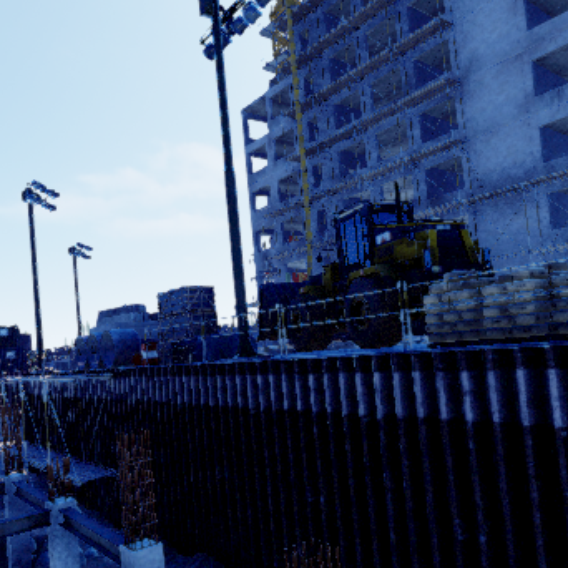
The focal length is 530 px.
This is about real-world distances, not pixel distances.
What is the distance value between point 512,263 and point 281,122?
2617 centimetres

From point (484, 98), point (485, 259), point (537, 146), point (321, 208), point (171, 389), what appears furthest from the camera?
point (321, 208)

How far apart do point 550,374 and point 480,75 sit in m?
31.8

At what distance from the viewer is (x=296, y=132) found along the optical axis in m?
48.7

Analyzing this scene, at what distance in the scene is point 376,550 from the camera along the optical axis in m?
10.8

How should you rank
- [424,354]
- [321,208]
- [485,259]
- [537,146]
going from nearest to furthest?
[424,354] < [485,259] < [537,146] < [321,208]

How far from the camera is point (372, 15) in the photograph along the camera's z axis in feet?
136

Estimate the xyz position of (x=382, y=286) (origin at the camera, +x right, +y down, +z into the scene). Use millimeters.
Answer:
(2506, 106, 13602)

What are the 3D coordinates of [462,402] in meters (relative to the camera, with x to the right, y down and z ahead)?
(3.19, 2.15, 9.46)

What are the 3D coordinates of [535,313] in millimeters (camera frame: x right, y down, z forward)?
(4427, 542, 9440)

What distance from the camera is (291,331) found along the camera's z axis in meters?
18.2

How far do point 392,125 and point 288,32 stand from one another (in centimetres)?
1322

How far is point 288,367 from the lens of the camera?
13093 millimetres

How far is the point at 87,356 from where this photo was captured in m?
25.0

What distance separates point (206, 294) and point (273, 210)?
33069mm

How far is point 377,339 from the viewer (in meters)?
13.5

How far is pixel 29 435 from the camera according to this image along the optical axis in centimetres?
3113

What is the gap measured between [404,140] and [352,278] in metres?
33.5

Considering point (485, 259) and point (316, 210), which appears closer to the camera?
point (485, 259)

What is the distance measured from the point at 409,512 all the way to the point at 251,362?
5740mm

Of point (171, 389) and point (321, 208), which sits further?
point (321, 208)

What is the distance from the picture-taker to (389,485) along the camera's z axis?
10.6 m
